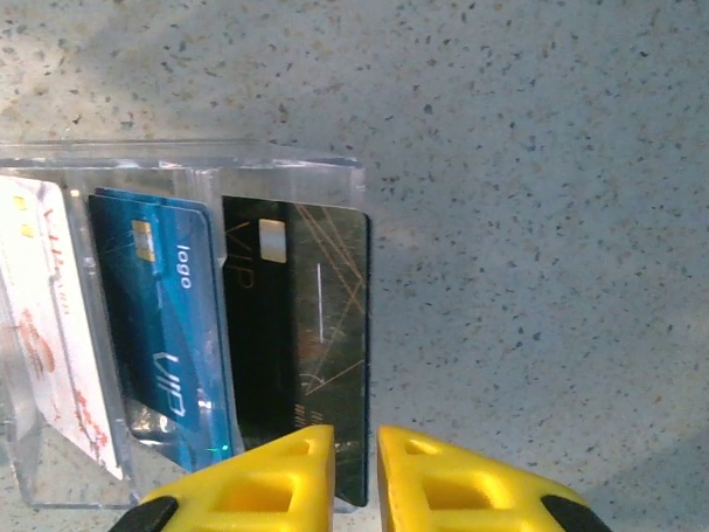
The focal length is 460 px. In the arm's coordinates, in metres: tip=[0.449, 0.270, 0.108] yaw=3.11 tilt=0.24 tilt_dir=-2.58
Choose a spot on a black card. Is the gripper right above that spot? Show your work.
Black card: at (296, 343)
Going straight down, the gripper lands at: (333, 375)
Gap right in the picture ≈ -0.008 m
Gap up in the picture ≈ 0.006 m
Picture right, in the arm's axes = (cos(yaw), sin(yaw)) = (cos(3.11), sin(3.11)) = (-1.000, 0.032)
Picture up, in the arm's axes = (-sin(yaw), cos(yaw)) = (-0.032, -1.000)
Move = gap right * picture right + gap up * picture up = -0.008 * (-1.000, 0.032) + 0.006 * (-0.032, -1.000) = (0.008, -0.006) m
Target = tip + move = (0.449, 0.270) + (0.008, -0.006) = (0.457, 0.264) m
Length of the move = sqrt(0.008^2 + (-0.006)^2) = 0.010 m
Lined up (within 0.02 m)? 0.010 < 0.02, so yes
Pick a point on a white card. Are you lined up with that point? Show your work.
White card: at (39, 331)
Going straight down, the gripper lands at: (333, 375)
Gap right in the picture ≈ -0.084 m
Gap up in the picture ≈ 0.004 m
Picture right, in the arm's axes = (cos(yaw), sin(yaw)) = (cos(3.11), sin(3.11)) = (-1.000, 0.032)
Picture up, in the arm's axes = (-sin(yaw), cos(yaw)) = (-0.032, -1.000)
Move = gap right * picture right + gap up * picture up = -0.084 * (-1.000, 0.032) + 0.004 * (-0.032, -1.000) = (0.084, -0.007) m
Target = tip + move = (0.449, 0.270) + (0.084, -0.007) = (0.533, 0.263) m
Length of the move = sqrt(0.084^2 + (-0.007)^2) = 0.084 m
Lined up (within 0.02 m)? 0.084 >= 0.02, so no
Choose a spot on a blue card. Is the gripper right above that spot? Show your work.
Blue card: at (161, 319)
Going straight down, the gripper lands at: (333, 375)
Gap right in the picture ≈ -0.044 m
Gap up in the picture ≈ 0.012 m
Picture right, in the arm's axes = (cos(yaw), sin(yaw)) = (cos(3.11), sin(3.11)) = (-1.000, 0.032)
Picture up, in the arm's axes = (-sin(yaw), cos(yaw)) = (-0.032, -1.000)
Move = gap right * picture right + gap up * picture up = -0.044 * (-1.000, 0.032) + 0.012 * (-0.032, -1.000) = (0.044, -0.013) m
Target = tip + move = (0.449, 0.270) + (0.044, -0.013) = (0.493, 0.257) m
Length of the move = sqrt(0.044^2 + (-0.013)^2) = 0.046 m
Lined up (within 0.02 m)? 0.046 >= 0.02, so no
